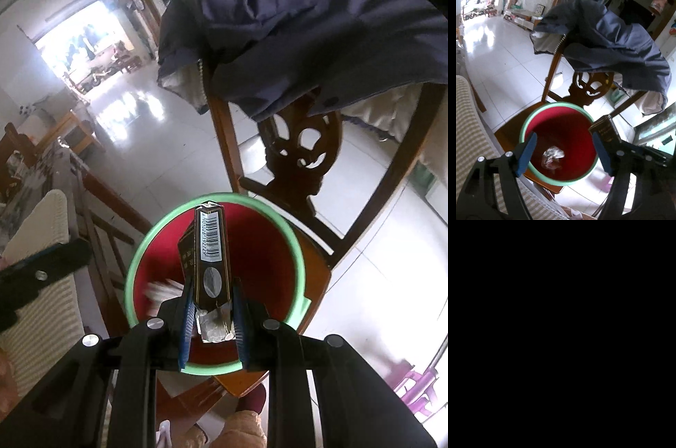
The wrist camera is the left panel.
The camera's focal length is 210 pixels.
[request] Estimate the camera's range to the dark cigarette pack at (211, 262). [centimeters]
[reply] 11.8 centimeters
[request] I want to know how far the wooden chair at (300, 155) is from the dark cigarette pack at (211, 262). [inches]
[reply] 12.1 inches
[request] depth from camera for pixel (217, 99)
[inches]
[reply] 14.8 inches
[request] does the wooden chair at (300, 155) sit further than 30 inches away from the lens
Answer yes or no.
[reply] no
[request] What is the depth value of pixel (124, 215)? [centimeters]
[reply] 92.6 centimeters
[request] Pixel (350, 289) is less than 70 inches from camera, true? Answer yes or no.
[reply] yes
